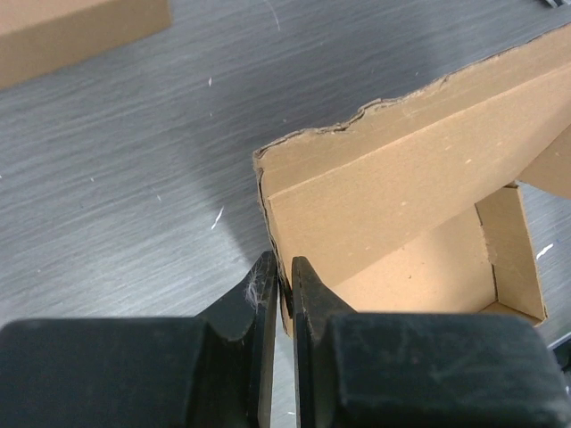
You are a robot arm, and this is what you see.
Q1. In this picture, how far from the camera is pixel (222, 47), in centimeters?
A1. 30.5 centimeters.

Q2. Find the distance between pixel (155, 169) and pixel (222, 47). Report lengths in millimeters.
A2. 122 millimeters.

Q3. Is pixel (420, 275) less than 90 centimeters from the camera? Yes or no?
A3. Yes.

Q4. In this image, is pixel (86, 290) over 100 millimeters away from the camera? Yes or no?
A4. Yes.

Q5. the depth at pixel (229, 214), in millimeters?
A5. 337 millimeters.

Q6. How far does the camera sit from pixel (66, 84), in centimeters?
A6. 27.5 centimeters.

